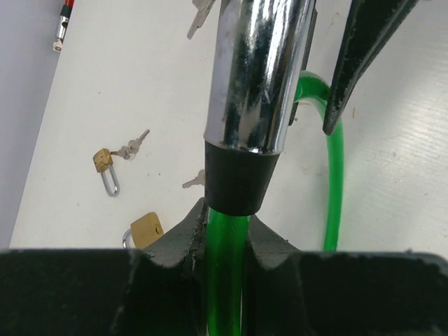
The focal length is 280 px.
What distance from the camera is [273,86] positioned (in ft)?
0.20

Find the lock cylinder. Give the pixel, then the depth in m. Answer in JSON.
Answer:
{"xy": [255, 77], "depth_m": 0.061}

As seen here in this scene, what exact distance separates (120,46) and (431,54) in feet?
1.29

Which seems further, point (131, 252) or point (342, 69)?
point (342, 69)

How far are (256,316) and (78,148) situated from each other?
0.48 metres

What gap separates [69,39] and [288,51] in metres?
0.56

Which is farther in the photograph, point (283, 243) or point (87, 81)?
point (87, 81)

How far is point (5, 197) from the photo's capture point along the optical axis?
54.9 cm

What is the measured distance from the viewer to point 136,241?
1.177 ft

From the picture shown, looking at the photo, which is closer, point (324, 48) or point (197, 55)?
point (324, 48)

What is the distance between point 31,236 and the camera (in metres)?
0.53

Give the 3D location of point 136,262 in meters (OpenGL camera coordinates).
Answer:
(-0.013, -0.013, -0.039)

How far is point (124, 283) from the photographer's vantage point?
0.04m

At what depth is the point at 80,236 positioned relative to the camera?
449mm

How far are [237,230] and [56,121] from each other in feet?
1.75

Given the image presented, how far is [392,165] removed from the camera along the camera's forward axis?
0.23 metres

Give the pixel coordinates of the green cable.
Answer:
(336,182)

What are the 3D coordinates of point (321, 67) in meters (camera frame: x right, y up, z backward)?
(0.096, 0.101, -0.268)

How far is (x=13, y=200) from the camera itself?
559mm
